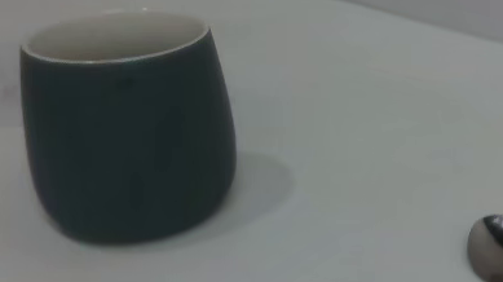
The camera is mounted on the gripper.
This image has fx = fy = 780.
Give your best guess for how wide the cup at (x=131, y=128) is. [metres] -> About 0.090 m.
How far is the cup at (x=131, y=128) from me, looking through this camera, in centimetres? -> About 32.8 cm.
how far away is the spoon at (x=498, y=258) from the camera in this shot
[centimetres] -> About 32.1 cm.
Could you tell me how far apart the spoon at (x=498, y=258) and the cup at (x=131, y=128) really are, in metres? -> About 0.161 m.
